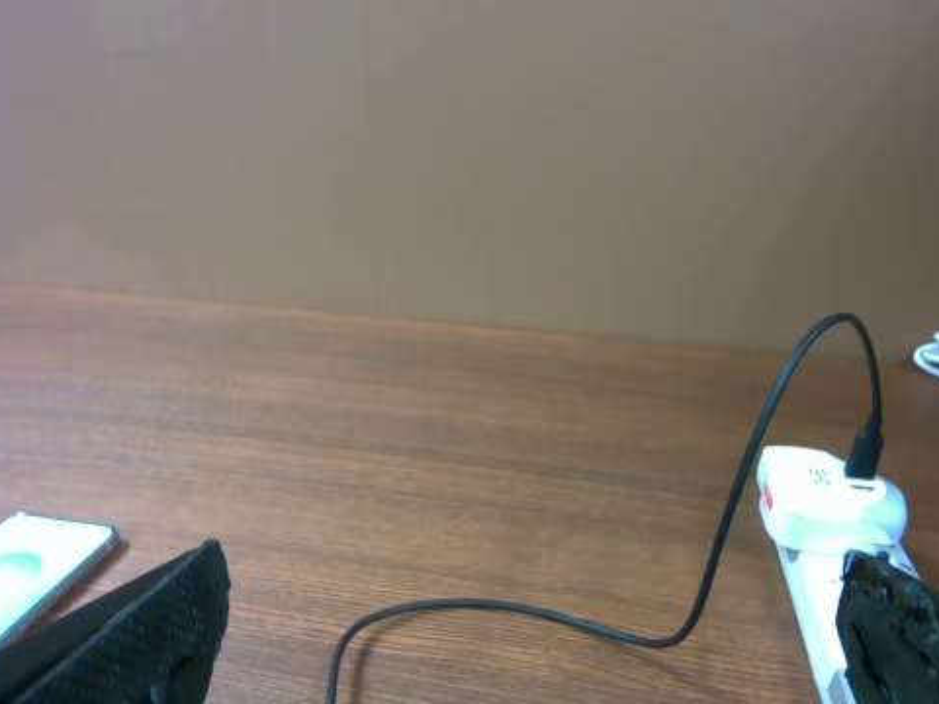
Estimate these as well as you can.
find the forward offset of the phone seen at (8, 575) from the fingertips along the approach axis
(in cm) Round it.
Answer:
17
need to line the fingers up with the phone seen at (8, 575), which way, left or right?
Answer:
left
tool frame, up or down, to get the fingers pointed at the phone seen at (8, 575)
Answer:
down
